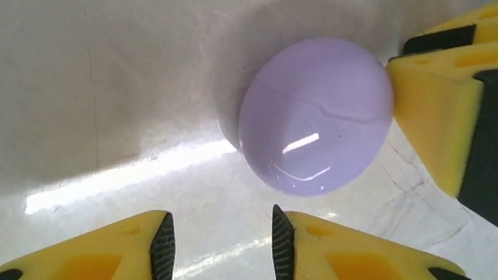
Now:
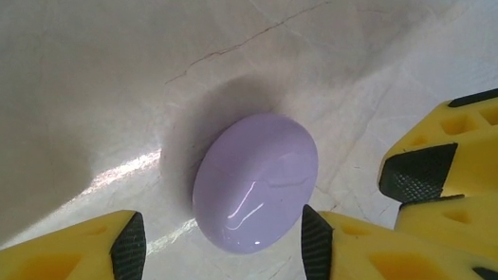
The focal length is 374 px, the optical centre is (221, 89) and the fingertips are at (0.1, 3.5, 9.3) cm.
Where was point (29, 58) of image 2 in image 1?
out of view
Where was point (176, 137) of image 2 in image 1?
[224, 51]
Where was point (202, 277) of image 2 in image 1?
[250, 222]
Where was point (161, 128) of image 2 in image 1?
[206, 38]
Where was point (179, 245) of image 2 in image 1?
[224, 180]
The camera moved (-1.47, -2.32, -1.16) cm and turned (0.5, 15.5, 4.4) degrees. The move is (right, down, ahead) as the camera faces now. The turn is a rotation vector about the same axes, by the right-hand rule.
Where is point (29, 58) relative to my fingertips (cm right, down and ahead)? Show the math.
Match in image 1: out of view, so can't triangulate
Estimated depth ≈ 8.2 cm
Right of the camera = (x - centre x) * depth / focal length = (29 - 221) * 8.2 / 374 = -4.2 cm
Down from the camera = (y - centre y) * depth / focal length = (58 - 89) * 8.2 / 374 = -0.7 cm
Offset = (right, down, depth) - fingertips = (-4.2, -0.7, 8.2) - (0.1, 3.5, 9.3) = (-4.3, -4.2, -1.1) cm
Between the fingers? no
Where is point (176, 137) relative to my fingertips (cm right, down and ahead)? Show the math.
Match in image 1: (224, 51)
Lens distortion: small
With the camera's turn undone = (224, 51) rotated by (-0.5, -15.5, -4.4) degrees = (118, 57)
Disparity in y = 57 - 137 = -80 px
Pixels from centre = 57 - 89 = -32 px
Depth = (focal length * move down - pixels from centre * move ahead) / disparity = (374 * (-2.32) - (-32) * (-1.16)) / (-80) = (-867.68 - 37.12) / (-80) = -904.8 / (-80) = 11.3 cm
Right of the camera = (x - centre x) * depth / focal length = (176 - 221) * 11.3 / 374 = -1.4 cm
Down from the camera = (y - centre y) * depth / focal length = (137 - 89) * 11.3 / 374 = 1.5 cm
Offset = (right, down, depth) - fingertips = (-1.4, 1.5, 11.3) - (0.1, 3.5, 9.3) = (-1.5, -2.0, 2.0) cm
Between the fingers? no
